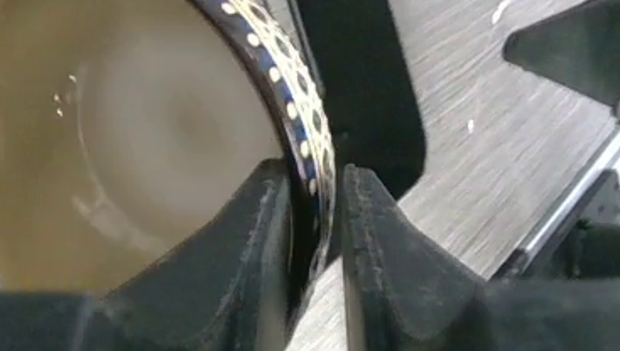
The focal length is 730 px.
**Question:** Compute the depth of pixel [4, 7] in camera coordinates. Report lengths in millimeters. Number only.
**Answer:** 161

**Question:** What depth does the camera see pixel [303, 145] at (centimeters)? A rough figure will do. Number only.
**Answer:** 13

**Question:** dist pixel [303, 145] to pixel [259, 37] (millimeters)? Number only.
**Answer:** 21

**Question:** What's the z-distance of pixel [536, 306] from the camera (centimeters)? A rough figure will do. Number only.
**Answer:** 3

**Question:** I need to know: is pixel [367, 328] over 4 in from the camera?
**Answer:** no

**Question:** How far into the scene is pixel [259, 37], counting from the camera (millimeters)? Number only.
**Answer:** 131

